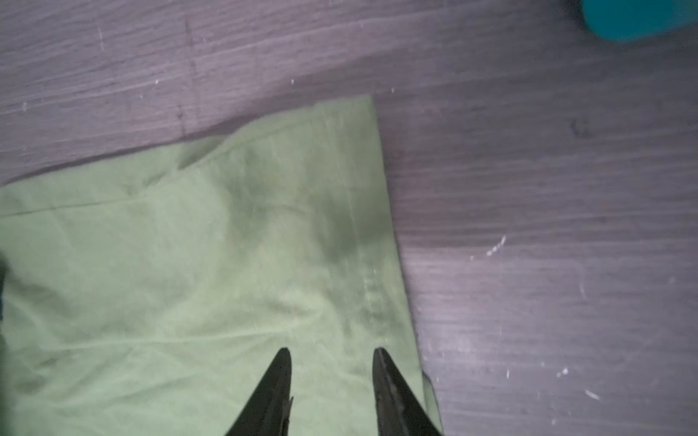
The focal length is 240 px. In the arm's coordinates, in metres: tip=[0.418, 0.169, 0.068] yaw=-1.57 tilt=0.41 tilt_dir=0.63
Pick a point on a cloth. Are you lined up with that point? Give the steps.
Cloth: pixel (192, 256)
Spot straight below the gripper: (355, 299)
Gap right in the picture ≈ -0.102 m
Gap up in the picture ≈ 0.020 m
Picture right, in the arm's axes = (cos(yaw), sin(yaw)) = (cos(-1.57), sin(-1.57)) = (0.001, -1.000)
Picture up, in the arm's axes = (-sin(yaw), cos(yaw)) = (1.000, 0.001)
Move = gap right · picture right + gap up · picture up = -0.102 · (0.001, -1.000) + 0.020 · (1.000, 0.001) = (0.020, 0.102) m
Target = tip + move = (0.418, 0.169) + (0.020, 0.102) = (0.438, 0.271) m
Distance to move = √(0.020² + 0.102²) = 0.104 m
Lined up (within 0.02 m)? 0.104 ≥ 0.02, so no
